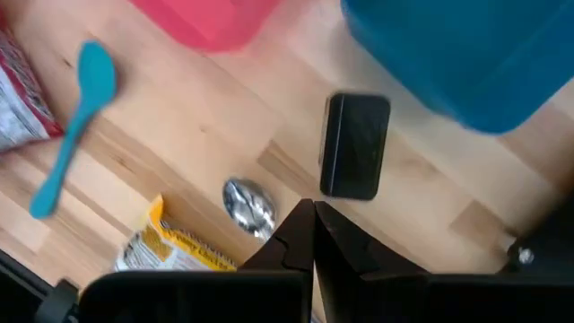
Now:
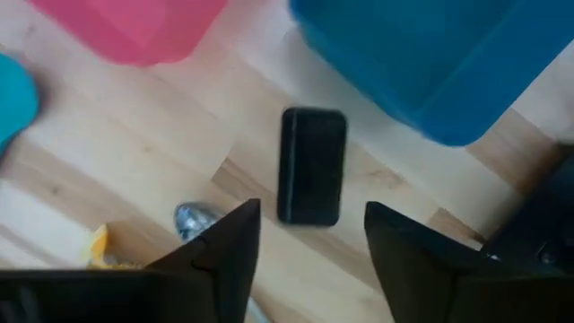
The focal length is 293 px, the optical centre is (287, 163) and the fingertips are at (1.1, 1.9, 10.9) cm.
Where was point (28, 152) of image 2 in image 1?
[104, 128]
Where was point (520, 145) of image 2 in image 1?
[557, 138]
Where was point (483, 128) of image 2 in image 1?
[519, 121]
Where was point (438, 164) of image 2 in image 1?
[473, 156]
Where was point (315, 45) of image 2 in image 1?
[360, 38]
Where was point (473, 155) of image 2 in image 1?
[505, 147]
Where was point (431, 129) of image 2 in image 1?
[469, 116]
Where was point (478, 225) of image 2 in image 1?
[513, 219]
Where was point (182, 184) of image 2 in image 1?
[230, 162]
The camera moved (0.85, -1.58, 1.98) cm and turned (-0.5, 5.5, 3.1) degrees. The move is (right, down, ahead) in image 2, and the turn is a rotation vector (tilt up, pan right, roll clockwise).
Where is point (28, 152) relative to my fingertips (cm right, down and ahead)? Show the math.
Same point in image 1: (104, 128)
Lens distortion: small
Without the rotation = (104, 128) rotated by (0.5, -5.5, -3.1) degrees = (60, 134)
Parallax in x = 60 − 28 = 32 px
Pixels from centre = 60 − 287 = -227 px
Depth = (focal length × move right − pixels from centre × move ahead) ÷ parallax = (293 × 0.85 − (-227) × 1.98) ÷ 32 = (249.05 − (-449.46)) ÷ 32 = 698.51 ÷ 32 = 21.8 cm
Right of the camera ≈ -19.5 cm
Down from the camera ≈ -0.8 cm
From the fingertips = (right, down, depth) − fingertips = (-19.5, -0.8, 21.8) − (1.1, 1.9, 10.9) = (-20.6, -2.7, 10.9) cm
Between the fingers? no
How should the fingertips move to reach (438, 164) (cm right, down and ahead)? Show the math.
Same point in image 1: (473, 156)
Lens distortion: small
Without the rotation = (473, 156) rotated by (0.5, -5.5, -3.1) degrees = (435, 145)
Parallax in y = 145 − 164 = -19 px
Pixels from centre = 145 − 163 = -18 px
Depth = (focal length × move down − pixels from centre × move ahead) ÷ parallax = (293 × (-1.58) − (-18) × 1.98) ÷ (-19) = (-462.94 − (-35.64)) ÷ (-19) = -427.3 ÷ (-19) = 22.5 cm
Right of the camera = (x − centre x) × depth ÷ focal length = (438 − 287) × 22.5 ÷ 293 = 11.6 cm
Down from the camera = (y − centre y) × depth ÷ focal length = (164 − 163) × 22.5 ÷ 293 = 0.1 cm
From the fingertips = (right, down, depth) − fingertips = (11.6, 0.1, 22.5) − (1.1, 1.9, 10.9) = (10.5, -1.8, 11.6) cm
Between the fingers? no
